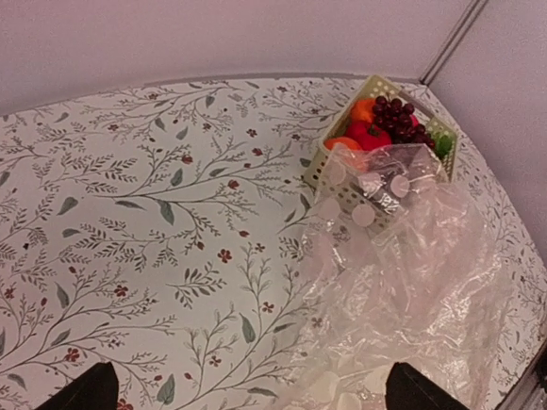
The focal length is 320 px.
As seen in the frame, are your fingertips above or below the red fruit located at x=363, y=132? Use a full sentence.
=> In the frame, the fingertips are below the red fruit located at x=363, y=132.
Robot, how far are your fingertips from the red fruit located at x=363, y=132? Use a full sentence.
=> The separation between the fingertips and the red fruit located at x=363, y=132 measures 446 millimetres.
